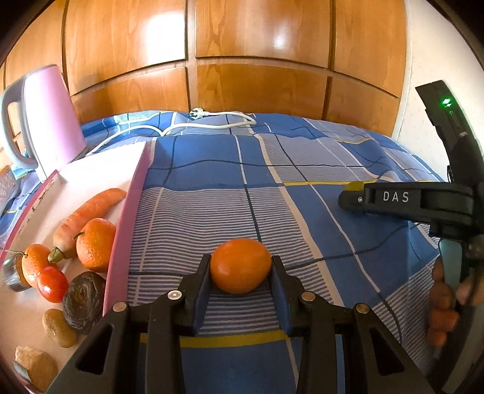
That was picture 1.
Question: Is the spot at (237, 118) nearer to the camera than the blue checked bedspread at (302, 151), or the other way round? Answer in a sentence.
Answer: That would be the blue checked bedspread at (302, 151).

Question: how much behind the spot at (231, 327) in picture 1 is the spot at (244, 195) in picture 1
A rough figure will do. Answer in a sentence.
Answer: The spot at (244, 195) in picture 1 is 100mm farther back.

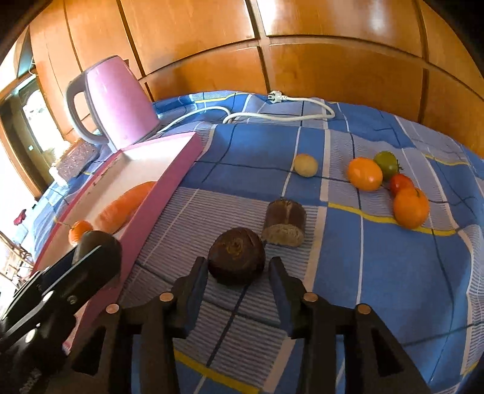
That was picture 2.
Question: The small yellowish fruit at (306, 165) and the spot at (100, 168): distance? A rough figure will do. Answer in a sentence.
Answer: I'd say 332mm.

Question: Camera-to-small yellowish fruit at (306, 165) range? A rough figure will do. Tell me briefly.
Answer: Depth: 182mm.

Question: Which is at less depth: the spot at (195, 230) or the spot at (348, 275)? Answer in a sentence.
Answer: The spot at (348, 275) sits closer.

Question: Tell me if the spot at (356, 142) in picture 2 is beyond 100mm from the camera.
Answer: yes

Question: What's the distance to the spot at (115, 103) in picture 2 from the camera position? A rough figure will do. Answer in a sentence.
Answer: Its depth is about 284mm.

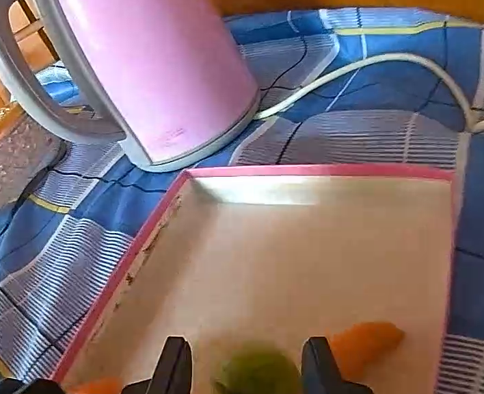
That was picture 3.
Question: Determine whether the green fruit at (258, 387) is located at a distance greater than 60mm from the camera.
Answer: yes

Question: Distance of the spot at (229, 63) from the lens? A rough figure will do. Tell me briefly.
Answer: Looks like 356mm.

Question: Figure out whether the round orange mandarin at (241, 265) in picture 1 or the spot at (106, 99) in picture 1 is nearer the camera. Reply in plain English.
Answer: The round orange mandarin at (241, 265) in picture 1, by the look of it.

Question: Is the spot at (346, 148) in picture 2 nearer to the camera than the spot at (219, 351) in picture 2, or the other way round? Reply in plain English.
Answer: The spot at (219, 351) in picture 2, by the look of it.

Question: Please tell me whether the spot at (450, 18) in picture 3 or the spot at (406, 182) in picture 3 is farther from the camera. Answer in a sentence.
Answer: The spot at (450, 18) in picture 3 is further.

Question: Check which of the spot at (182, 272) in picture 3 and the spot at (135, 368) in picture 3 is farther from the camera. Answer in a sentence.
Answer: It would be the spot at (182, 272) in picture 3.

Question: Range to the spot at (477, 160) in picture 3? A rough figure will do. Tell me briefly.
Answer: Close to 234mm.

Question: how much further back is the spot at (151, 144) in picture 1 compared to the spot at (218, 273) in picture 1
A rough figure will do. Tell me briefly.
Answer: About 159mm.

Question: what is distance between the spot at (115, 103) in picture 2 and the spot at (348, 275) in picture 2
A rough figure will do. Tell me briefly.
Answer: Looks like 470mm.

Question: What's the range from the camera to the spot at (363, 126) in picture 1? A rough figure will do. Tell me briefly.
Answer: Roughly 503mm.

